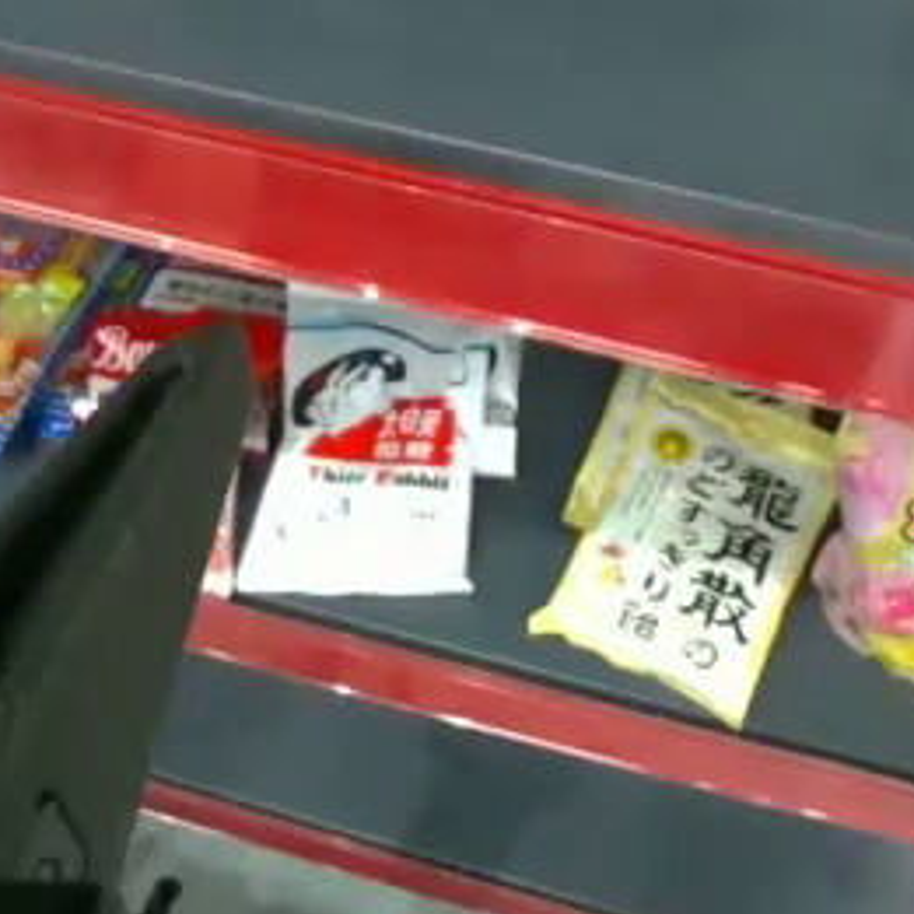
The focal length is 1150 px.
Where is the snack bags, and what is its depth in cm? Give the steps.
Position in the image: (695, 555)
Edges: (576, 486), (800, 579)
Apparent size = sqrt((800 - 576)^2 + (579 - 486)^2) = 243 px
Actual size ≈ 14.5 cm
Distance from the camera = focal length * actual size / apparent size = 1150 * 14.5 / 243 = 68.6 cm
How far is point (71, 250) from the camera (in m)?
0.772
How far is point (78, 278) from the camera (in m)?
0.761
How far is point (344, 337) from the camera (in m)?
0.714
